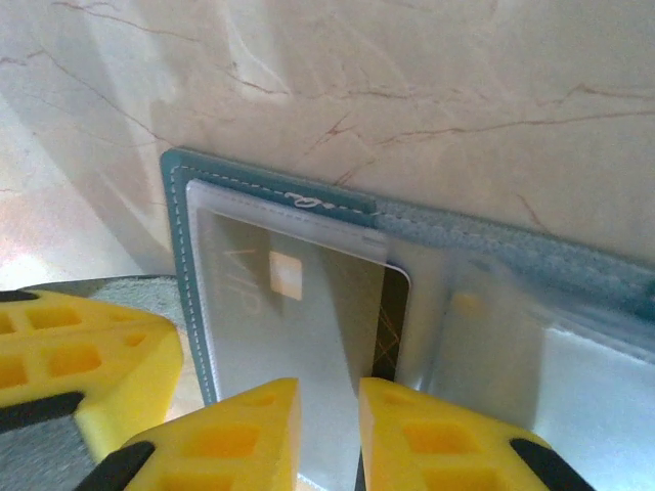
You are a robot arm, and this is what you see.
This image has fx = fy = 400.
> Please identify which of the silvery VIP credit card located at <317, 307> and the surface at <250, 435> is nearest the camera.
the surface at <250, 435>
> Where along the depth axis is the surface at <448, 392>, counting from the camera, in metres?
0.082 metres
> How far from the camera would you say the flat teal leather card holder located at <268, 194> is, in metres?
0.087 metres
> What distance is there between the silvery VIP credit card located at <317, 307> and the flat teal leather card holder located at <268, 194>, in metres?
0.028 metres
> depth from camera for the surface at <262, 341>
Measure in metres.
0.110 metres
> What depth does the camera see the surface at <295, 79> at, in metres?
0.075 metres
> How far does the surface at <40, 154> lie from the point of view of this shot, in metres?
0.136 metres
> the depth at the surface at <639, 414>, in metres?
0.065 metres
